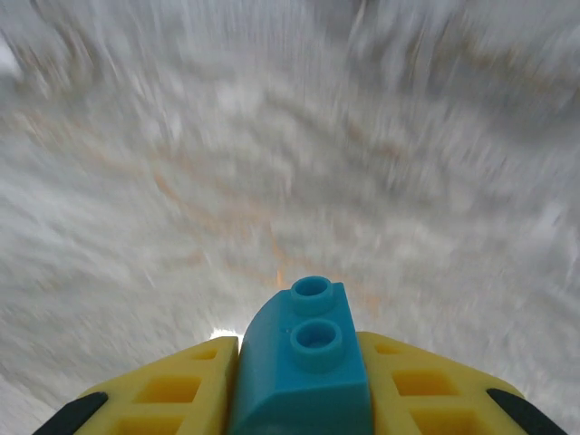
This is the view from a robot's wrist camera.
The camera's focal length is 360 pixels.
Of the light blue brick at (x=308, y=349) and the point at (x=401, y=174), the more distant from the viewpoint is the point at (x=401, y=174).
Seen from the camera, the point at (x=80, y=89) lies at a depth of 188 millimeters.
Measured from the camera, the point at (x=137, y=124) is 188 millimeters away.
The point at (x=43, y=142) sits 192 millimeters from the camera.
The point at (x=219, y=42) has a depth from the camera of 181 millimeters.
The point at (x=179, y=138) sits 187 millimeters from the camera.
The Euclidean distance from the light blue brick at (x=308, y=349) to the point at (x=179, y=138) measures 152 millimeters.
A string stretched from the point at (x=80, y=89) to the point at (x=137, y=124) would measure 37 millimeters.
